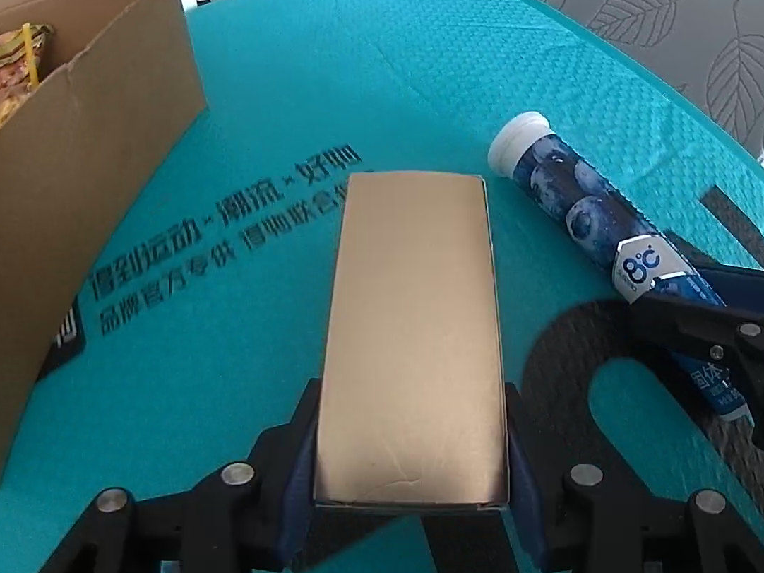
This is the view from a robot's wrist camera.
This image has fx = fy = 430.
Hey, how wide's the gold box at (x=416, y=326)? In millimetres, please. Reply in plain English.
About 43 millimetres, judging by the image.

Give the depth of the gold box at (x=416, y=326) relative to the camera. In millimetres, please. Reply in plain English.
It's roughly 106 millimetres from the lens.

